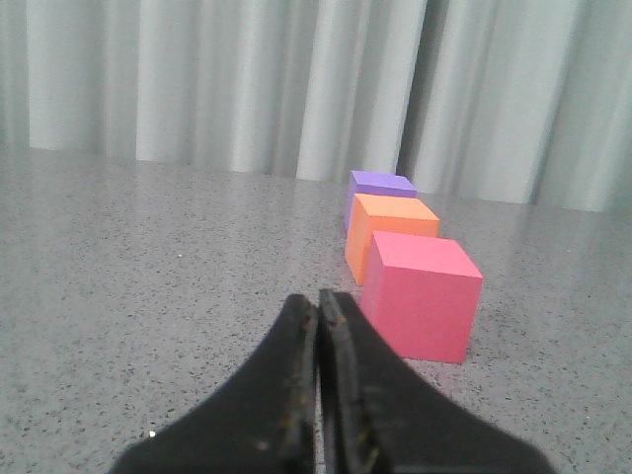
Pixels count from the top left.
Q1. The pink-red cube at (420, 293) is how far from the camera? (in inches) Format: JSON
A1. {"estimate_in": 11.3}

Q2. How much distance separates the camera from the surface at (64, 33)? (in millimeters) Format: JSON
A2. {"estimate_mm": 637}

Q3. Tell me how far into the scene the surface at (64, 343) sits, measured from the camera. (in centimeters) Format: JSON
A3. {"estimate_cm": 27.3}

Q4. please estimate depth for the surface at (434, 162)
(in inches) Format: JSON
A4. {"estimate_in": 28.3}

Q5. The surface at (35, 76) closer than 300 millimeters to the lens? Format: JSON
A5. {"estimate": false}

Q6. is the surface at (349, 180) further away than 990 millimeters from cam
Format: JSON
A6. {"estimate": false}

